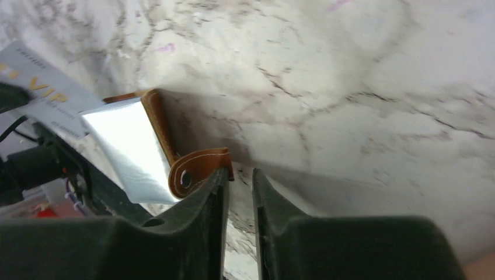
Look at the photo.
Q1. What is the fingertip distance to the brown wallet near (203, 160)? No need to be exact.
A1. ~27 mm

Q2. How far to the left or right of where the gripper is pointing is the pale credit card near (60, 97)? No need to be exact.
A2. 149 mm to the left

Q3. Looking down the gripper's axis, how far ahead of the tips is the pale credit card near (60, 97)? No need to be exact.
A3. ~78 mm

